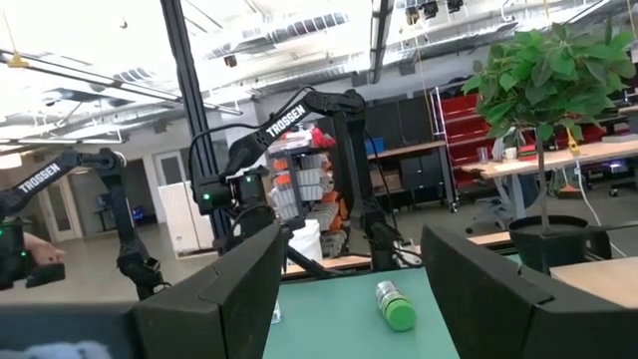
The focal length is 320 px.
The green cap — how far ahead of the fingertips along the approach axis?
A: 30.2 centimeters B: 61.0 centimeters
A
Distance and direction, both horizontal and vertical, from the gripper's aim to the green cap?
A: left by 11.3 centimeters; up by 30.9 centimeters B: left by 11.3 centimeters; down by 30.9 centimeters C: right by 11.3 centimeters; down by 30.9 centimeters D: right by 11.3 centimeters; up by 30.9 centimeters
C
